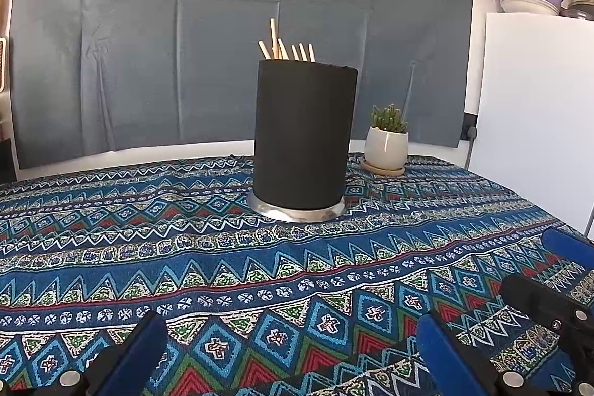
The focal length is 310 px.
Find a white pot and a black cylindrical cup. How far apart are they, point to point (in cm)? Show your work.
White pot: pixel (385, 149), depth ≈ 49.9 cm
Black cylindrical cup: pixel (304, 108), depth ≈ 27.9 cm
Gap in the image plane ≈ 14.9 cm
Depth gap = 49.9 − 27.9 = 22.0 cm
Straight-line distance = √(gap in the image plane² + depth gap²) = √(14.9² + 22.0²) = 26.6 cm
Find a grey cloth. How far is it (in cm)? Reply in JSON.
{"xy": [144, 6], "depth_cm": 43.2}
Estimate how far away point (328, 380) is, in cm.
15.4
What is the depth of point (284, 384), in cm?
15.0
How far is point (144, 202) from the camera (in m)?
0.342
